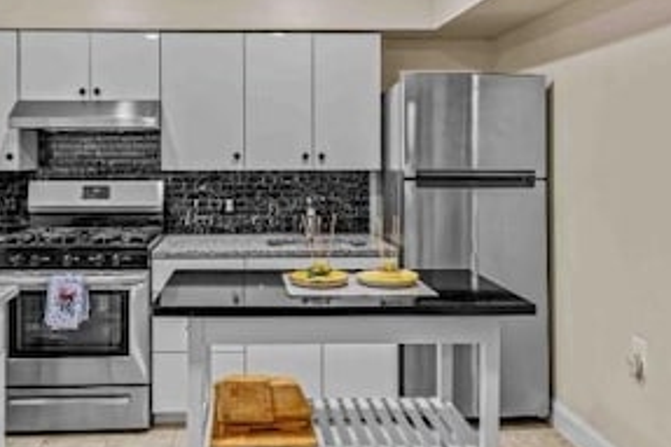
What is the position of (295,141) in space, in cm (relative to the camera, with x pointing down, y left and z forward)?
(-47, 23, 442)

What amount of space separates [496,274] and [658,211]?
1100 millimetres

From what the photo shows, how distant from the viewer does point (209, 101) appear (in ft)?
14.2

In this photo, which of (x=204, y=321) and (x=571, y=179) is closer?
(x=204, y=321)

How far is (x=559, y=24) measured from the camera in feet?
13.0

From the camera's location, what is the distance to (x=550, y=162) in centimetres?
415

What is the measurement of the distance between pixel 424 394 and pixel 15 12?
2.99 meters

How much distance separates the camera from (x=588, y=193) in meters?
3.75

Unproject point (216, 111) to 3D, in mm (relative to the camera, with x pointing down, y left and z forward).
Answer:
(-634, 674, 4338)

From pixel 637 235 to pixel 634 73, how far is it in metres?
0.65

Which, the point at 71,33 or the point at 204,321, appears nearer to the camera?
the point at 204,321

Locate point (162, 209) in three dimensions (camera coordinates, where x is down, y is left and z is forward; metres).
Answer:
(-0.09, 1.03, 4.60)

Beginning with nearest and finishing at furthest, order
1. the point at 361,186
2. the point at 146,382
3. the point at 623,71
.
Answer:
the point at 623,71 → the point at 146,382 → the point at 361,186

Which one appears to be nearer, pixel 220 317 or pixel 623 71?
pixel 220 317

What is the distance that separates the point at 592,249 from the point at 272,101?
1834 mm

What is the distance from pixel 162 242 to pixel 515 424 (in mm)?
2058

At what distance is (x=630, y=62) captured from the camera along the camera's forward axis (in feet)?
10.7

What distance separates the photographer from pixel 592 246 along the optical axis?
146 inches

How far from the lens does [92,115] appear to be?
4.19m

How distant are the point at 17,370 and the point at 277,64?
2097 millimetres

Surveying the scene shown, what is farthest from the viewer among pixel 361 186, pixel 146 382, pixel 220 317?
pixel 361 186

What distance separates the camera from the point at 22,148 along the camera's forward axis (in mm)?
4252

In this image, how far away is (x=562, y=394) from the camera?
4.12 m
